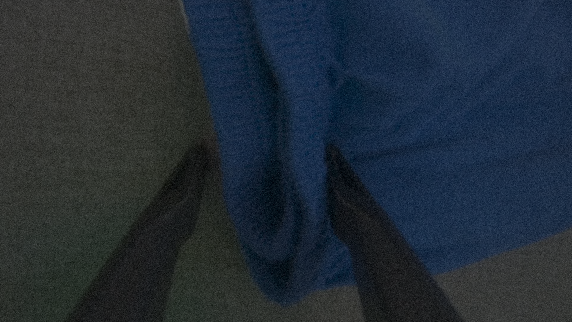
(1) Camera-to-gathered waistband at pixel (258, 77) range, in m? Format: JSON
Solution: {"value_m": 0.089}
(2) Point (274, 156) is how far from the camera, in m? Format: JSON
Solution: {"value_m": 0.095}
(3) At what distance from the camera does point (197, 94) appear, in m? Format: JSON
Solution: {"value_m": 0.088}
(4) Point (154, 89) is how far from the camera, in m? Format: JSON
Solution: {"value_m": 0.084}
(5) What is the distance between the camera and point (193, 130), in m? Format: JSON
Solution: {"value_m": 0.089}
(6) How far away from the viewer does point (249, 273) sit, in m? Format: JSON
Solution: {"value_m": 0.101}
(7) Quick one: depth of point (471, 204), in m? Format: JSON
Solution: {"value_m": 0.118}
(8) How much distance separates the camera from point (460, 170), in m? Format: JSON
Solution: {"value_m": 0.116}
